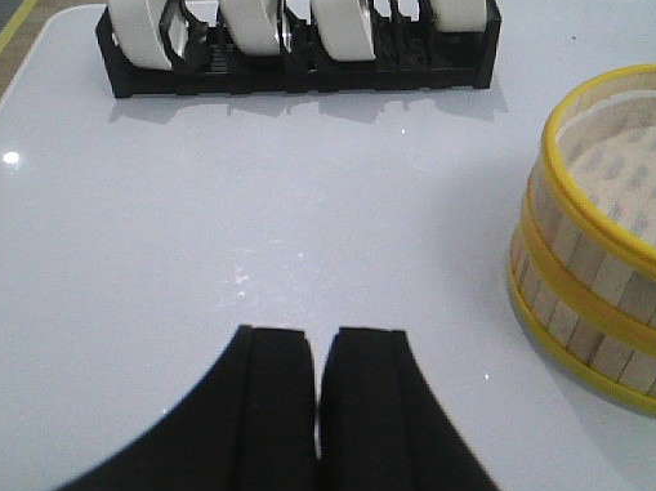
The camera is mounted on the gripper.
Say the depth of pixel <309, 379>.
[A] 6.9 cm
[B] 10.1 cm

B

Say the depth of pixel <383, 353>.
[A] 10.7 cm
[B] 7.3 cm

A

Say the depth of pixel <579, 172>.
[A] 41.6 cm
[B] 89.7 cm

A

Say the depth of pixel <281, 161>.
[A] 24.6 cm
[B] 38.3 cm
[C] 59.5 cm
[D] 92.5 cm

C

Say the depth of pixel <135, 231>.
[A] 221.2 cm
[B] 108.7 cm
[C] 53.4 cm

C

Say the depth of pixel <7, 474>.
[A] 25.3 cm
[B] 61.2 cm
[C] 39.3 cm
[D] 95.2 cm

C

